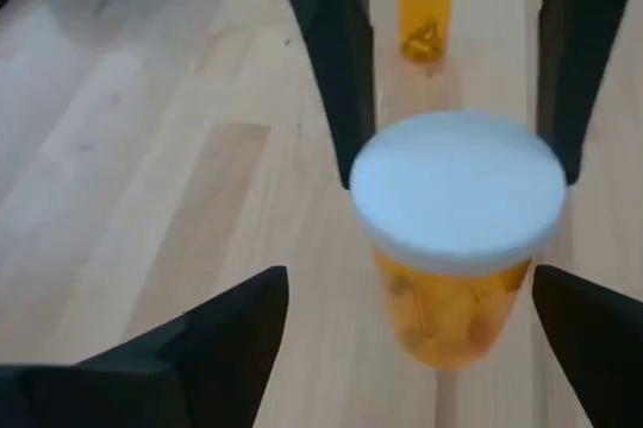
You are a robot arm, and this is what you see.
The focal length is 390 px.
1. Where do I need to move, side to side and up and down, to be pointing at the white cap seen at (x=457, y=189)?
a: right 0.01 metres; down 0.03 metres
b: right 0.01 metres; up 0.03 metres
b
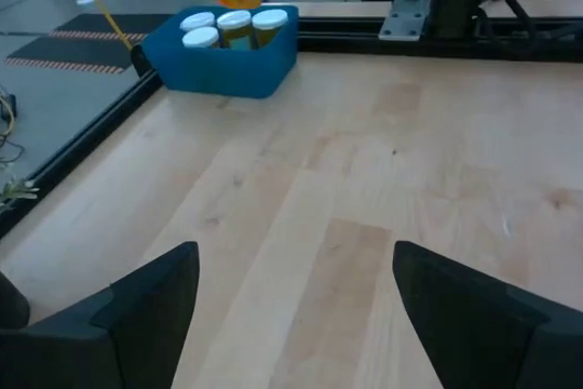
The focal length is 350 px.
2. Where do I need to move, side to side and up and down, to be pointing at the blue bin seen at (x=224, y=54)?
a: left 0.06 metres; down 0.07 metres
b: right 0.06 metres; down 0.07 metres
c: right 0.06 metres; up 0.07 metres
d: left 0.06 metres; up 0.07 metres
d
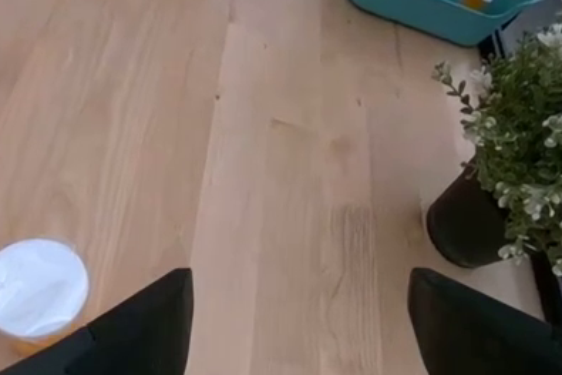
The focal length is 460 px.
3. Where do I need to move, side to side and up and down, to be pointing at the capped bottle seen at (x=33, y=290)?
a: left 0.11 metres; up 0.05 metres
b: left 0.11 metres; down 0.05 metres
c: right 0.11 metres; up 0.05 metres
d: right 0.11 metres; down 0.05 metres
b
